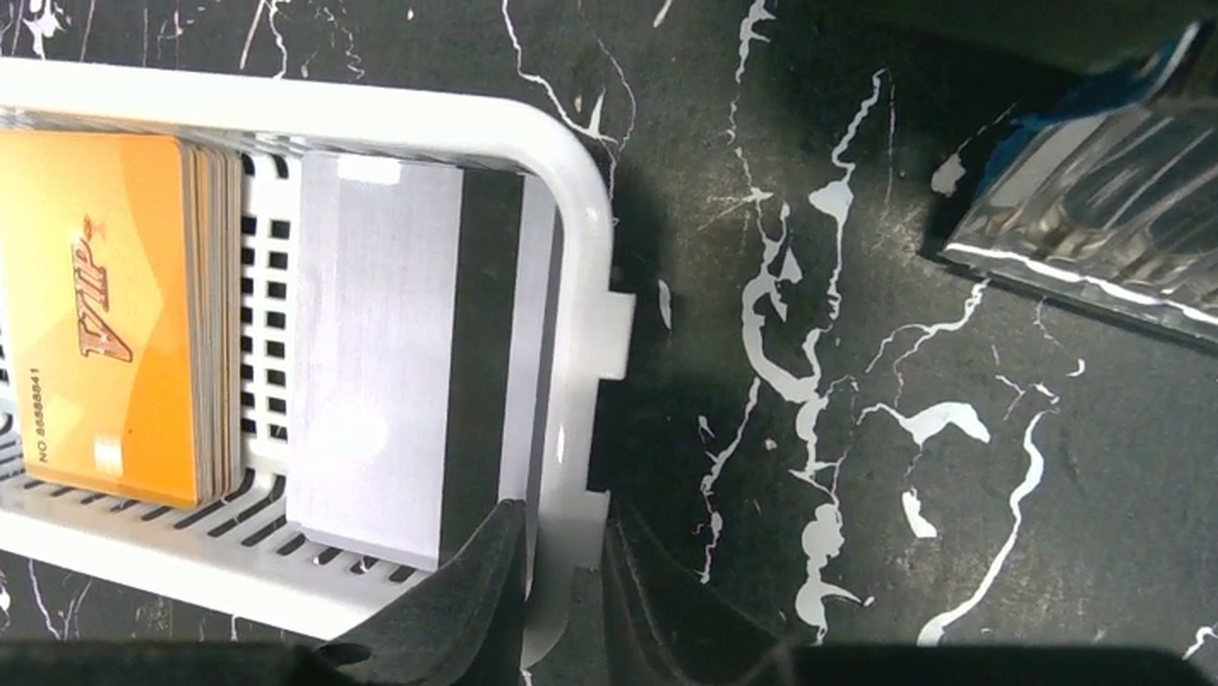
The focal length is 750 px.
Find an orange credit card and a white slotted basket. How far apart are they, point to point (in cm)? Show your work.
Orange credit card: pixel (89, 187), depth: about 16.8 cm
White slotted basket: pixel (216, 556), depth: about 16.4 cm
Offset across the image: about 8.9 cm
Depth offset = 16.8 - 16.4 = 0.4 cm
Distance = sqrt(offset across the image^2 + depth offset^2) = sqrt(8.9^2 + 0.4^2) = 8.9 cm
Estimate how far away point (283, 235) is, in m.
0.18
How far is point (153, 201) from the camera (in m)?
0.16
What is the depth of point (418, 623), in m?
0.09
